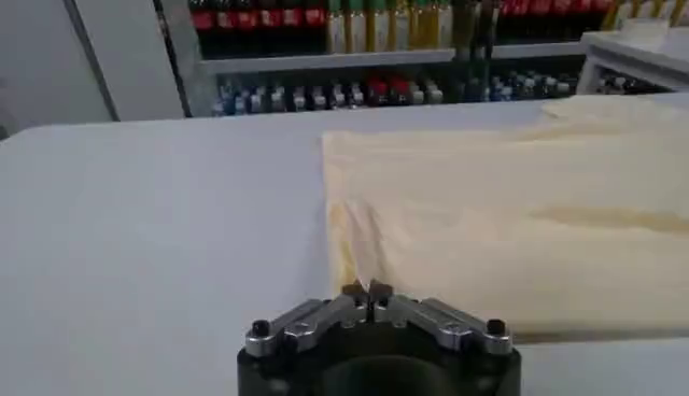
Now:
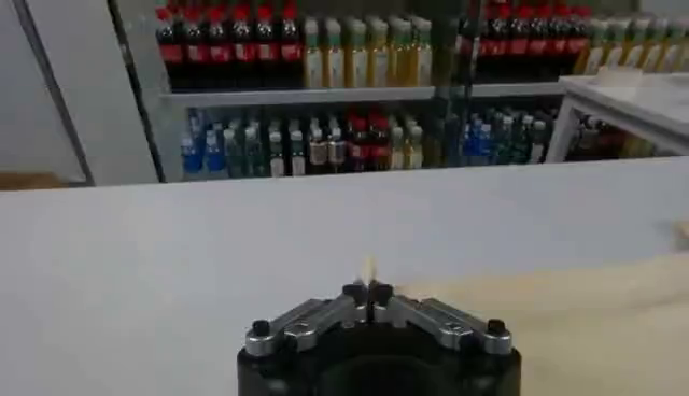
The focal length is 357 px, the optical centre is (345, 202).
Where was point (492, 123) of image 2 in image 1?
[513, 86]
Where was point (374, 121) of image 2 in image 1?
[395, 85]
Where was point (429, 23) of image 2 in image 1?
out of view
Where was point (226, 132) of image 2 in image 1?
[253, 98]
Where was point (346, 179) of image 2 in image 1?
[367, 113]
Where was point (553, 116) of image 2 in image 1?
[577, 78]
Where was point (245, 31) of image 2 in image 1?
out of view
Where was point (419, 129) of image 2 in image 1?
[439, 93]
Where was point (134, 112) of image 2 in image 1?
[166, 85]
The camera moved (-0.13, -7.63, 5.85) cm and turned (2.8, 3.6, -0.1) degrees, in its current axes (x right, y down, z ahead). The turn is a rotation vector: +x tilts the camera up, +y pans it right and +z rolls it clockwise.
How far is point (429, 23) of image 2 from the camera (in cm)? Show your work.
In image 1: out of view, so can't triangulate
Depth by eye ≈ 113.6 cm
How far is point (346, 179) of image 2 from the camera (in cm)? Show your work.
In image 1: (367, 113)
Lens distortion: small
Corrected for the turn = (367, 113) rotated by (-2.8, -3.6, 0.1) degrees = (345, 131)
Disparity in y = 131 - 179 = -48 px
Pixels from centre = 131 - 202 = -71 px
Depth = (focal length * move down - pixels from centre * move ahead) / disparity = (357 * (-7.63) - (-71) * 5.85) / (-48) = (-2723.91 - (-415.35)) / (-48) = -2308.56 / (-48) = 48.1 cm
